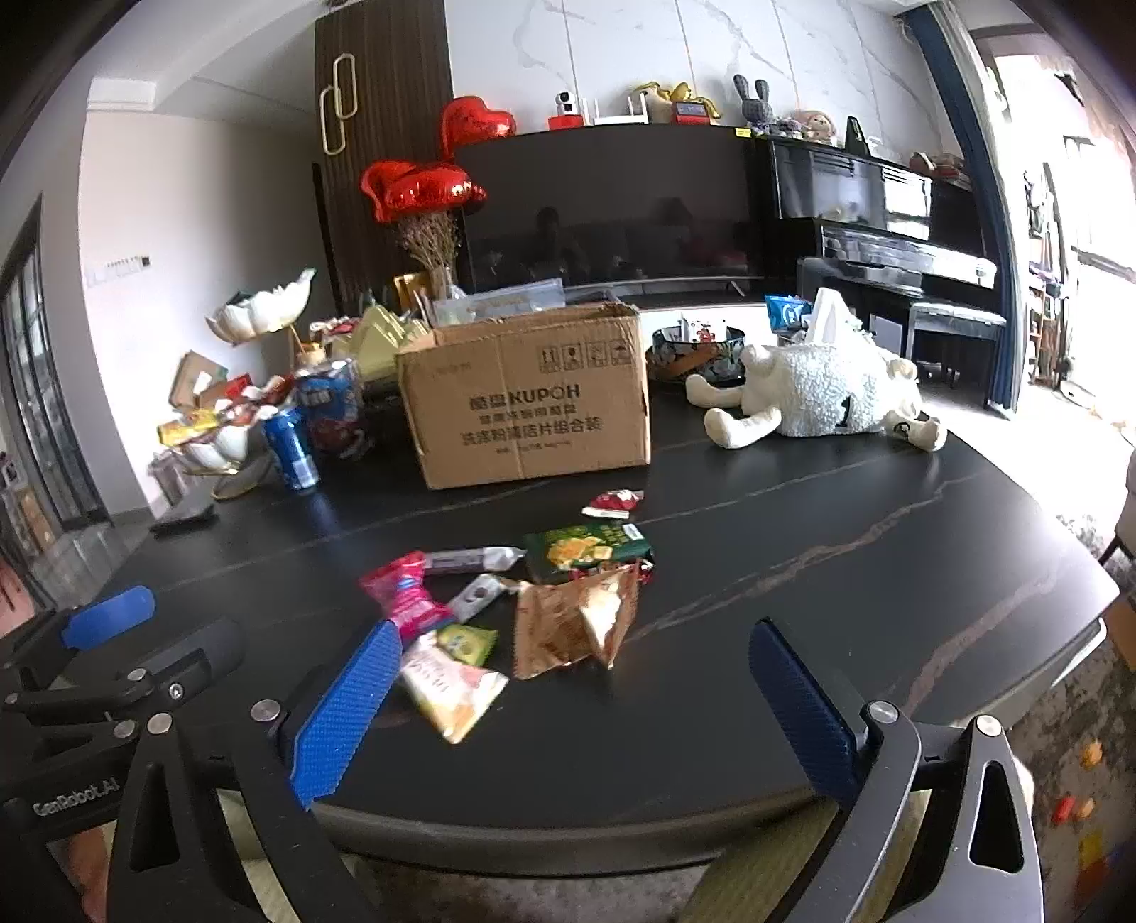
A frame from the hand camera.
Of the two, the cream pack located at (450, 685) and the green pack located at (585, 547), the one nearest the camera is the cream pack.
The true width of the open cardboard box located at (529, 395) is 0.23 metres.
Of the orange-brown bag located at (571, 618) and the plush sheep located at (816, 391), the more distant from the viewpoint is the plush sheep.
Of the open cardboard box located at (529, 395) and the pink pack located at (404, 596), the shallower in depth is the pink pack.
